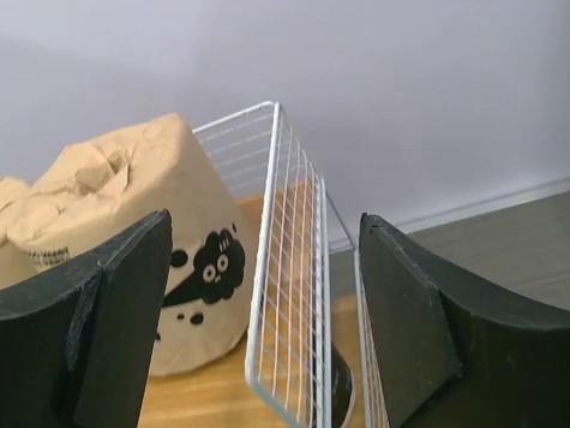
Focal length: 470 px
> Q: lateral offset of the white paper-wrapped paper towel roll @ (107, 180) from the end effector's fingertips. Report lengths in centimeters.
Left: 8.1 centimeters.
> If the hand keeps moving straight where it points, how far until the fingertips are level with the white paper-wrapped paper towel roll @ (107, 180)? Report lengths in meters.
Approx. 0.067 meters.
